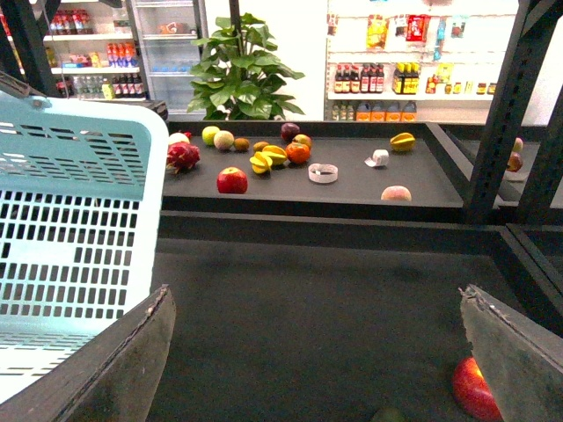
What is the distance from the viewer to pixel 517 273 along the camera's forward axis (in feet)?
2.228

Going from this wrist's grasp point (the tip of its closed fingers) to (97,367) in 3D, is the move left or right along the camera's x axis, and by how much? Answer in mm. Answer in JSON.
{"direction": "left", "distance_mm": 44}

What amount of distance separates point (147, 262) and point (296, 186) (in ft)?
2.710

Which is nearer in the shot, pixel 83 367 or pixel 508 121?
pixel 83 367

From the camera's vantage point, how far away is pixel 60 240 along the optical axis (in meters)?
0.499

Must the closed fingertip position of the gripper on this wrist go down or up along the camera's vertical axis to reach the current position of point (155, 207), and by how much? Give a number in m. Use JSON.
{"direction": "up", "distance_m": 0.030}

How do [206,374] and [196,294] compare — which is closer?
[206,374]

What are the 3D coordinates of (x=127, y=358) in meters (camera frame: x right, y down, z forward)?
(-0.033, 0.031, 0.075)

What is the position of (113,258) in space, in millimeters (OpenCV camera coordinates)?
(-239, 61, 495)

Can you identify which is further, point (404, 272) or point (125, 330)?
point (404, 272)

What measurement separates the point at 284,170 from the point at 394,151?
17.87 inches

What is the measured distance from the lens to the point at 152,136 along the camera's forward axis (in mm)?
347

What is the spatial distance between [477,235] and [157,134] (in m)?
0.704

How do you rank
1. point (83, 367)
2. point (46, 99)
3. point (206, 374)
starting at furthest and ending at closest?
point (206, 374), point (46, 99), point (83, 367)

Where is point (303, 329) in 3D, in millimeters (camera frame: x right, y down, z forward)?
(39, 203, 623)

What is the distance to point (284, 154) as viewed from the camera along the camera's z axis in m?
1.277

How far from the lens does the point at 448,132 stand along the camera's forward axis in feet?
4.858

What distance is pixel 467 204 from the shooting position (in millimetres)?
794

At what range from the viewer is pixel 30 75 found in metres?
0.770

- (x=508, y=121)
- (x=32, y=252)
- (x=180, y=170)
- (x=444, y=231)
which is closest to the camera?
(x=32, y=252)

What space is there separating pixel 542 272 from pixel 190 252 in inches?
28.49

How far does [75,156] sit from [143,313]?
1.267 ft

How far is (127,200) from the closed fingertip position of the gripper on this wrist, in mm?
471

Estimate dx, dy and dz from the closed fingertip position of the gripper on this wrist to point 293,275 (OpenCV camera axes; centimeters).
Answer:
(1.6, 10.5, 64.3)

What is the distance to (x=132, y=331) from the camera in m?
0.078

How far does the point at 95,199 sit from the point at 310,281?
427 mm

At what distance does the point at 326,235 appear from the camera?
2.668 ft
